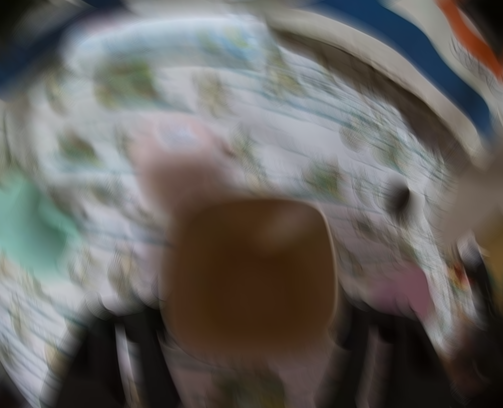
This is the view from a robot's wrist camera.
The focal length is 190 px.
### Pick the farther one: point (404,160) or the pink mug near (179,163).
Between point (404,160) and the pink mug near (179,163), the greater distance from the camera belongs to point (404,160).

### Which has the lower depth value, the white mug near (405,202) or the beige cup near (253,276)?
In the depth comparison of the white mug near (405,202) and the beige cup near (253,276), the closer one is the beige cup.

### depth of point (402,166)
Point (402,166) is at a depth of 0.286 m.

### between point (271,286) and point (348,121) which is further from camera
Between point (271,286) and point (348,121), the one lying at greater depth is point (348,121).

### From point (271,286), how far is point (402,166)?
Taking depth into account, point (271,286) and point (402,166) are 0.354 m apart.

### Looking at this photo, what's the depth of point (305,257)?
Point (305,257) has a depth from the camera of 0.106 m.

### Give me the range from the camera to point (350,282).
From where the picture was taken, point (350,282) is about 0.216 m away.

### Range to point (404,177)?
In this image, the depth of point (404,177) is roughly 0.310 m.

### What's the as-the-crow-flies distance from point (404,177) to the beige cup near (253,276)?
The distance from point (404,177) to the beige cup near (253,276) is 0.387 m.

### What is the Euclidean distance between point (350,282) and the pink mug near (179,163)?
Between point (350,282) and the pink mug near (179,163), the distance is 0.240 m.

